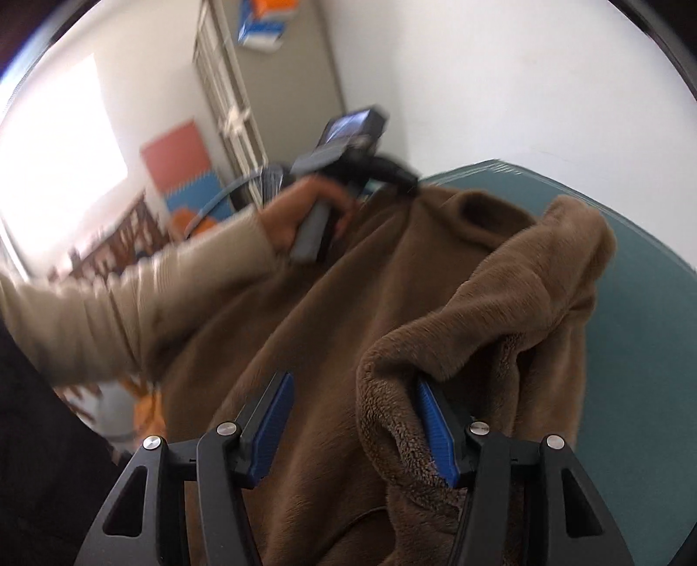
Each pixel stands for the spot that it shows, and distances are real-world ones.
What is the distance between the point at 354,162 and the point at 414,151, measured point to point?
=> 744 mm
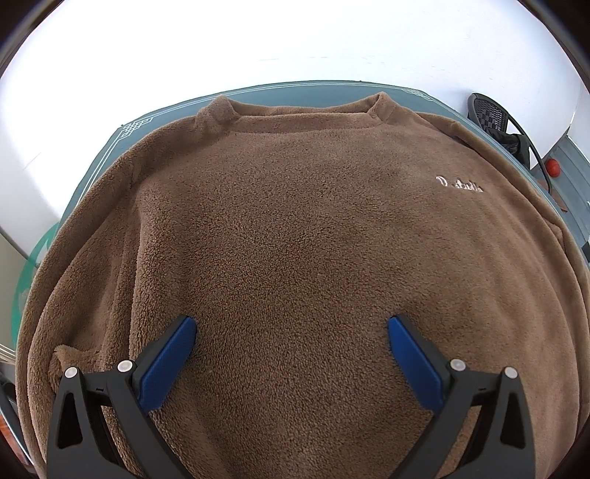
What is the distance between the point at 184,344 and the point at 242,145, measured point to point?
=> 172 mm
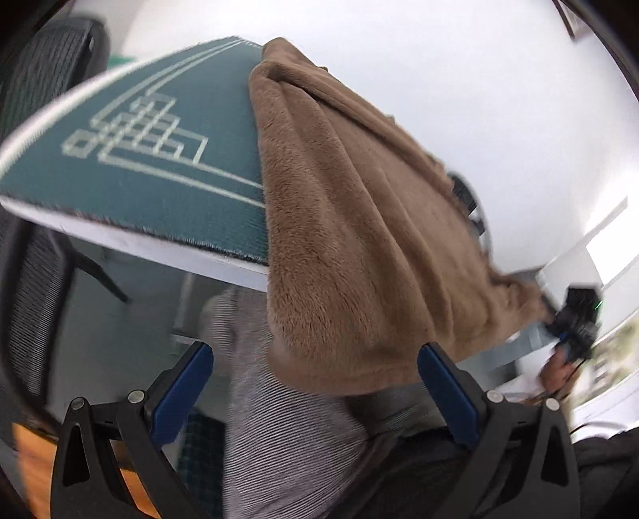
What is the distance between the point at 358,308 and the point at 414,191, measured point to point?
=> 217 mm
